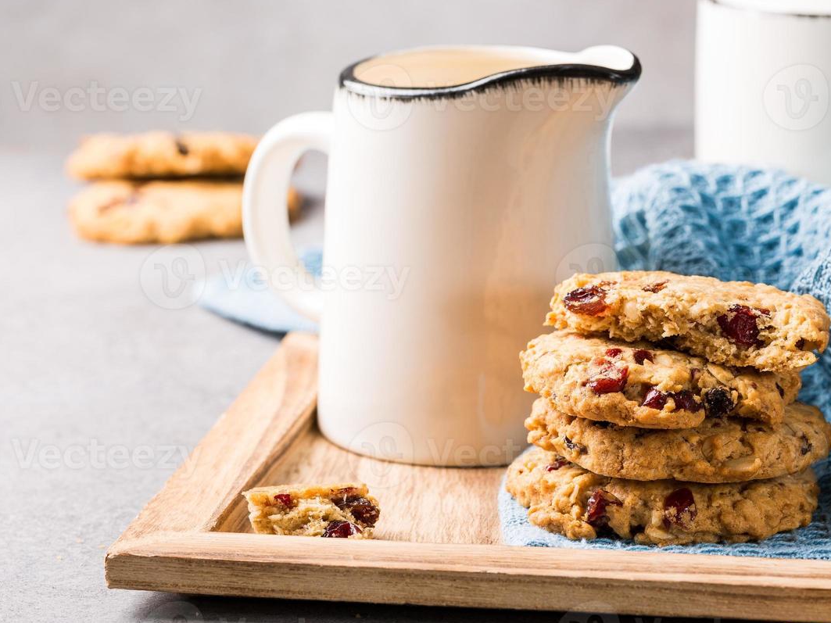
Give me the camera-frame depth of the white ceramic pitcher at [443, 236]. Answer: approximately 507 mm
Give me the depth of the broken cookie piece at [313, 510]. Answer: approximately 472 mm
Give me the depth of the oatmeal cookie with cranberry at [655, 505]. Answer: approximately 463 mm
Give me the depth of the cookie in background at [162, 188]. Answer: approximately 776 mm
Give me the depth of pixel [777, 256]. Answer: approximately 557 mm
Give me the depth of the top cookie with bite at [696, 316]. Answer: approximately 457 mm
